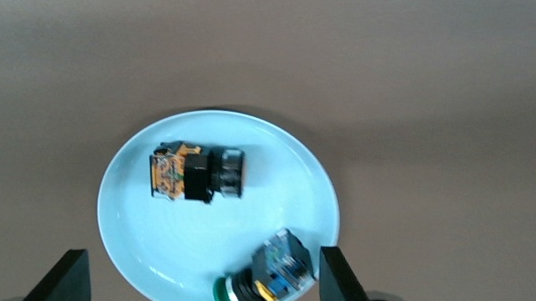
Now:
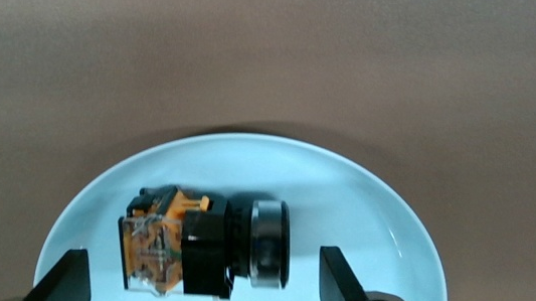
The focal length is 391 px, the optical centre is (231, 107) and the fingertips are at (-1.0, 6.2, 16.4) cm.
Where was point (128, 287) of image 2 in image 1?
[153, 195]
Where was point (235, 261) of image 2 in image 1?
[213, 181]
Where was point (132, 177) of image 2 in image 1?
[156, 135]
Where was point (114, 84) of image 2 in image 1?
[146, 80]
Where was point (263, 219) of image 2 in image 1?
[230, 160]
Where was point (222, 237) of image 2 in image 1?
[206, 168]
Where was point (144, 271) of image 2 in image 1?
[162, 186]
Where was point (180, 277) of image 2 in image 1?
[182, 190]
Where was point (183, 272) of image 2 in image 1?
[184, 187]
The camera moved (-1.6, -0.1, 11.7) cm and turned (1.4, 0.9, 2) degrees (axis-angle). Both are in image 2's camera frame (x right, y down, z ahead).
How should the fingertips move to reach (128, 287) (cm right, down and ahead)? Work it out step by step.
Match in image 1: (153, 195)
Lens distortion: small
Without the rotation = (153, 195) rotated by (-1.4, -0.9, -2) degrees = (149, 208)
Parallax in y = 208 - 287 = -79 px
Pixels from centre = 208 - 107 = 101 px
Depth = (focal length * move down - pixels from centre * move ahead) / parallax = (391 * (-0.1) - 101 * 11.7) / (-79) = (-39.1 - 1181.7) / (-79) = -1220.8 / (-79) = 15.5 cm
Right of the camera = (x - centre x) * depth / focal length = (128 - 231) * 15.5 / 391 = -4.1 cm
Down from the camera = (y - centre y) * depth / focal length = (287 - 107) * 15.5 / 391 = 7.1 cm
Offset = (right, down, depth) - fingertips = (-4.1, 7.1, 15.5) - (-1.0, 6.2, 16.4) = (-3.1, 0.9, -0.9) cm
Would the fingertips close on that exact spot? maybe
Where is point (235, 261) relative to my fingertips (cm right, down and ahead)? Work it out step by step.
Match in image 1: (213, 181)
Lens distortion: small
Without the rotation = (213, 181) rotated by (-1.4, -0.9, -2) degrees = (210, 192)
Parallax in y = 192 - 261 = -69 px
Pixels from centre = 192 - 107 = 85 px
Depth = (focal length * move down - pixels from centre * move ahead) / parallax = (391 * (-0.1) - 85 * 11.7) / (-69) = (-39.1 - 994.5) / (-69) = -1033.6 / (-69) = 15.0 cm
Right of the camera = (x - centre x) * depth / focal length = (235 - 231) * 15.0 / 391 = 0.2 cm
Down from the camera = (y - centre y) * depth / focal length = (261 - 107) * 15.0 / 391 = 5.9 cm
Offset = (right, down, depth) - fingertips = (0.2, 5.9, 15.0) - (-1.0, 6.2, 16.4) = (1.2, -0.3, -1.4) cm
Would the fingertips close on that exact spot? yes
